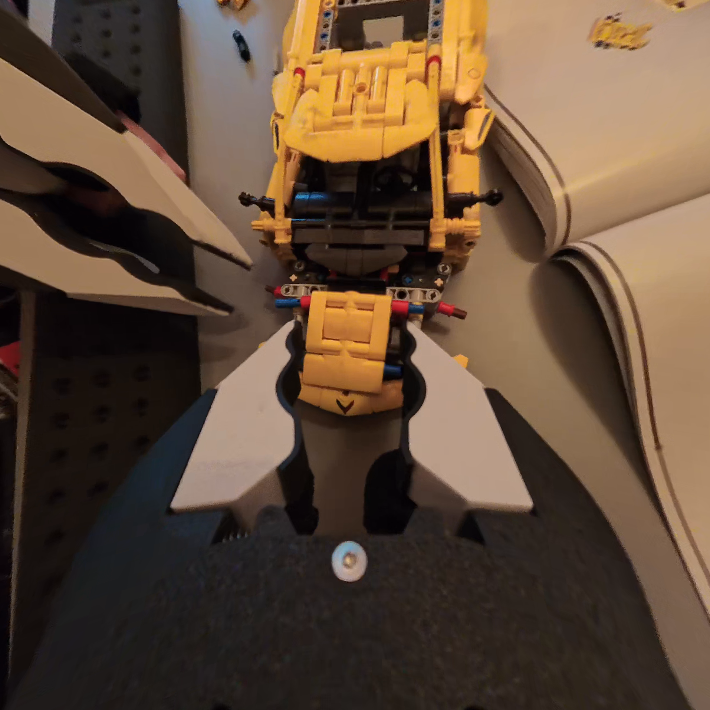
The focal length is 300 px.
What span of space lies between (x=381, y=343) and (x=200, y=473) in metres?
0.094

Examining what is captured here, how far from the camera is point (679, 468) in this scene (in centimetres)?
14.3

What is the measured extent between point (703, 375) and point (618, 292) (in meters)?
0.056

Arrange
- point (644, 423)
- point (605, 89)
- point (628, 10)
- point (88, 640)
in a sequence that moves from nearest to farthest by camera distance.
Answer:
point (88, 640) → point (644, 423) → point (605, 89) → point (628, 10)

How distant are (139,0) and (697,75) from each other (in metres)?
0.392

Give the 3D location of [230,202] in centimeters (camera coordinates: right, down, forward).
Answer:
(-9.2, -11.1, 21.9)

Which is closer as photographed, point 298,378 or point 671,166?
point 298,378

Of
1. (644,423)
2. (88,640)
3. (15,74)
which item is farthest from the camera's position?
(644,423)

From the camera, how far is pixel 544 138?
16.3 cm

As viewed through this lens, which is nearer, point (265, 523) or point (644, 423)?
point (265, 523)

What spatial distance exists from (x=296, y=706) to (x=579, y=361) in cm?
18.5

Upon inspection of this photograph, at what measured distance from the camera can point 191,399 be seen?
0.187 m

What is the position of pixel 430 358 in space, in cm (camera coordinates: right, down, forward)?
(2.7, 0.1, 10.6)

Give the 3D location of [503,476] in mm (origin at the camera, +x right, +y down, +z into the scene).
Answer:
(33, 27, 67)

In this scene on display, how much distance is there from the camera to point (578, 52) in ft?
0.606

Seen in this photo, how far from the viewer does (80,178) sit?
13.1 cm

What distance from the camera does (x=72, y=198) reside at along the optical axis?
149 millimetres

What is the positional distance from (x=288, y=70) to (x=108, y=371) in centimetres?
20.8

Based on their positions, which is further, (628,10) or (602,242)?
(628,10)

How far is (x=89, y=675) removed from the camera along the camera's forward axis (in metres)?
0.039

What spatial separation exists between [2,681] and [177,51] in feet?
1.450

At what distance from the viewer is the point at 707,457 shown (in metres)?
0.142

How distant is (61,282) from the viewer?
12.5 centimetres
